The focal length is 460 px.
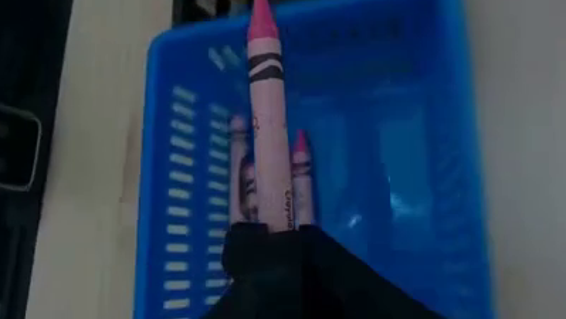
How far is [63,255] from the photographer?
0.250 m

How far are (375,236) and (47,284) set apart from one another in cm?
18.2

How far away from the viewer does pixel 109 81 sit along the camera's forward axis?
0.865 feet

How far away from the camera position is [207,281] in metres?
0.192

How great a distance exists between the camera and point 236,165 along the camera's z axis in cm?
21.1

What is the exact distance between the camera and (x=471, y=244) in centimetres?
12.7

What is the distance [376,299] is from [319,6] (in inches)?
4.63

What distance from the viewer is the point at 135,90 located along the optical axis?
256 millimetres

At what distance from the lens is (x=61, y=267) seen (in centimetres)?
24.8

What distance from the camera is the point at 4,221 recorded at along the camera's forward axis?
0.267 metres

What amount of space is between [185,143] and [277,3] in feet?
0.295

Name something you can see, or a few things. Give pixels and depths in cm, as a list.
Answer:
- pink crayon (268, 102): 10.6 cm

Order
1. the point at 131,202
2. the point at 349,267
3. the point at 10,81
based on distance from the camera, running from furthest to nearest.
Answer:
the point at 10,81 → the point at 131,202 → the point at 349,267

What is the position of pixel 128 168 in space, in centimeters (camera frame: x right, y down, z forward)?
(-8.4, 0.5, 24.6)

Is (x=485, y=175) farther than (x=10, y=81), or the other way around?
(x=10, y=81)

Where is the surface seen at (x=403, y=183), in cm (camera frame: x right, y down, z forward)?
(4.9, 1.0, 19.2)

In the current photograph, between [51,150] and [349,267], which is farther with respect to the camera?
[51,150]
